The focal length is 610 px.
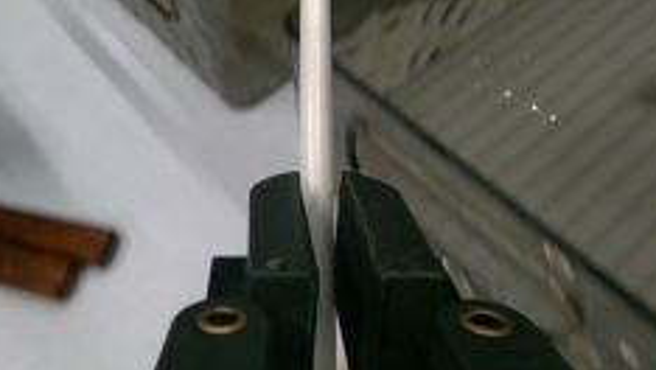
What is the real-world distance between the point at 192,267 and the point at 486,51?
16.2 cm

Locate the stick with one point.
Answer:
[315, 51]

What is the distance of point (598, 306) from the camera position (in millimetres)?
147

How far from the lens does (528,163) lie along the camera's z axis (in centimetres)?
24.9

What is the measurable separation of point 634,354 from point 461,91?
0.478 feet

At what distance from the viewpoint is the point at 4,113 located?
0.272 meters

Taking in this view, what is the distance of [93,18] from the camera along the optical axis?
1.002 ft

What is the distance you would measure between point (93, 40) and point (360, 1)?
15.2 cm

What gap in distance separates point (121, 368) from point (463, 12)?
0.202 meters

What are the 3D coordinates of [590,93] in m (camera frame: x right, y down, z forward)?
(0.108, -0.038, 0.267)

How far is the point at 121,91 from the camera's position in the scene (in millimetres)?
277

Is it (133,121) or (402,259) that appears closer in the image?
(402,259)

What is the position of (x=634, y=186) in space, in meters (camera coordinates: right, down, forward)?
(0.114, 0.000, 0.243)

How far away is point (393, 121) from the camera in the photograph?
16.8 centimetres

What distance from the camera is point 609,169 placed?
24.7cm

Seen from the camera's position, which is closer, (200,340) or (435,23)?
(200,340)

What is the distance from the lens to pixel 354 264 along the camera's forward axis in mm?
84

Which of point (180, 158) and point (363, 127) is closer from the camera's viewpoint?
point (363, 127)
